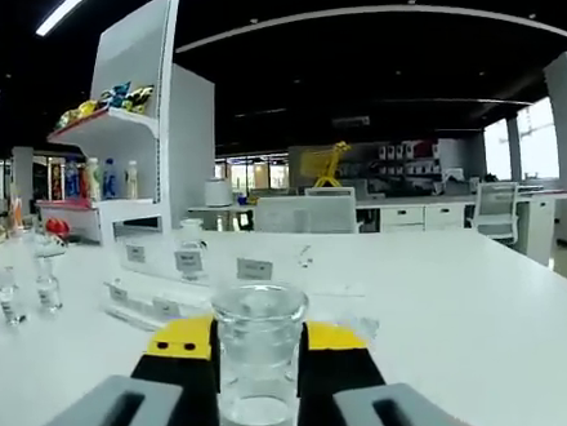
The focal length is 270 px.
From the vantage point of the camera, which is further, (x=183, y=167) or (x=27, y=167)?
(x=27, y=167)

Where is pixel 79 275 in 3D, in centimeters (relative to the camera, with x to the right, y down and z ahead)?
(-50.2, 17.1, 52.7)

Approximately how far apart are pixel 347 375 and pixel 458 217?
2.53 meters

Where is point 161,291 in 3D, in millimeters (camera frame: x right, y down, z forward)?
(-177, 120, 364)

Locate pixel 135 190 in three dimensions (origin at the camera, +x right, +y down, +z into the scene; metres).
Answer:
(-0.680, -0.094, 1.124)

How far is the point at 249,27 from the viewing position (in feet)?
8.21

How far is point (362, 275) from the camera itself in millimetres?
584

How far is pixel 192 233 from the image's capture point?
396 millimetres

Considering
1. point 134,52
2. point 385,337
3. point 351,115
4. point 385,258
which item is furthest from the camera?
point 351,115

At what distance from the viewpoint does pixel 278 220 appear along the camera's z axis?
124.7 centimetres

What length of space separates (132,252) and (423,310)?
0.50m

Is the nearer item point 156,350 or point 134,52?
point 156,350

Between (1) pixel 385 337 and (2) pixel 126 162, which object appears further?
(2) pixel 126 162

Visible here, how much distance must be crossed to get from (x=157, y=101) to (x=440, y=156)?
4981 millimetres

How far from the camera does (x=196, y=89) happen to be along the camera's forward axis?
336.6cm

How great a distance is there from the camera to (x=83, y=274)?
1.785ft

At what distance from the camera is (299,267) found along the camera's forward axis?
342 mm

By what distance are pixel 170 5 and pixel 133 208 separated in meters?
1.12

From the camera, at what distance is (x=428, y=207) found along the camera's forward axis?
2.17 meters

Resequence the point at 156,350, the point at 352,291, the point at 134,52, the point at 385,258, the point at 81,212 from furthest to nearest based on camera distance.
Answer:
1. the point at 134,52
2. the point at 81,212
3. the point at 385,258
4. the point at 352,291
5. the point at 156,350

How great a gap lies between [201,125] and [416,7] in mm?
3120

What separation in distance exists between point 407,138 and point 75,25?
5587 millimetres

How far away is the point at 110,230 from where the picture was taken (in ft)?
2.94
